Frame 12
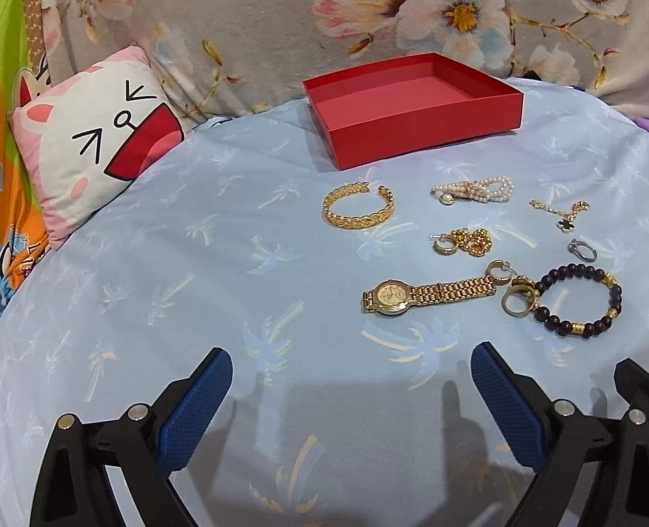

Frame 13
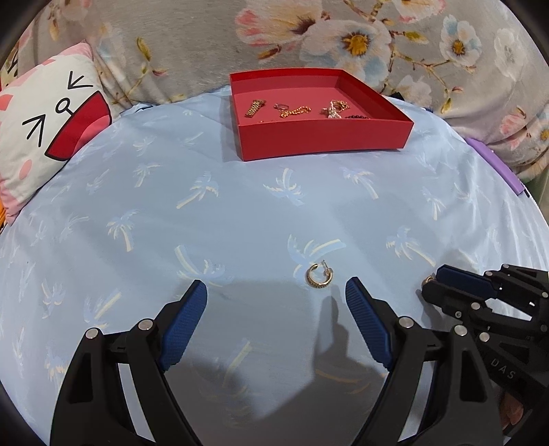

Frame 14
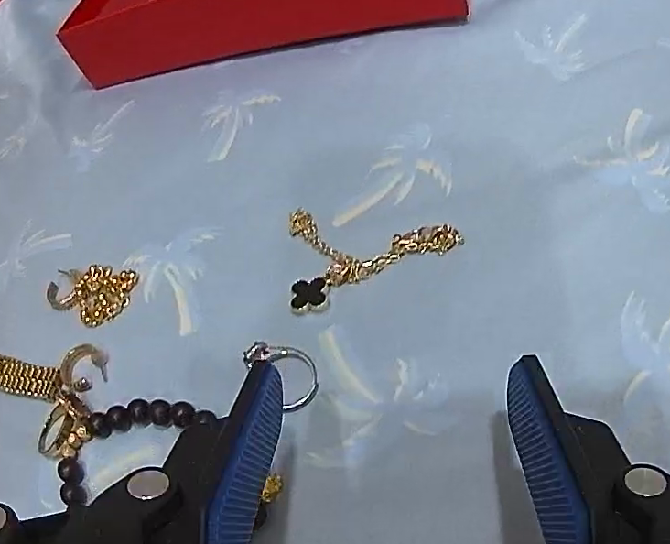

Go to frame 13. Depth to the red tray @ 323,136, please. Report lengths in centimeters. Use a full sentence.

The camera is separated from the red tray @ 323,136 by 22.8 cm.

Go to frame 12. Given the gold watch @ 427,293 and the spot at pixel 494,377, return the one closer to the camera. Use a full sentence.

Of the gold watch @ 427,293 and the spot at pixel 494,377, the camera is closer to the spot at pixel 494,377.

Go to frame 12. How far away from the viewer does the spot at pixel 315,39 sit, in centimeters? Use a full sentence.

Looking through the camera, the spot at pixel 315,39 is about 44.2 cm away.

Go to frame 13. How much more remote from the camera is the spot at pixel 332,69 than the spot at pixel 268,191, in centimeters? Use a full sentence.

The depth of the spot at pixel 332,69 exceeds that of the spot at pixel 268,191 by 15.1 cm.

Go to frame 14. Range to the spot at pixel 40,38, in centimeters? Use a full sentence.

Measured from the camera, the spot at pixel 40,38 is 41.9 cm away.

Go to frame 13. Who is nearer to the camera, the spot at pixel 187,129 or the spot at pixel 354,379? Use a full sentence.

Of the spot at pixel 187,129 and the spot at pixel 354,379, the lower depth value goes to the spot at pixel 354,379.

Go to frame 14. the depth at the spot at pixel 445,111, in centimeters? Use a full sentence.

The z-distance from the camera to the spot at pixel 445,111 is 22.8 cm.

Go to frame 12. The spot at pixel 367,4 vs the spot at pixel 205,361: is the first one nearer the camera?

nope

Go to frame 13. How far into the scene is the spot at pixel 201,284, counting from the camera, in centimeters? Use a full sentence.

The picture puts the spot at pixel 201,284 at a depth of 10.8 cm.

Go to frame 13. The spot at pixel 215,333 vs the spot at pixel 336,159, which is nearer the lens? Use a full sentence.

Of the spot at pixel 215,333 and the spot at pixel 336,159, nearest the camera position is the spot at pixel 215,333.

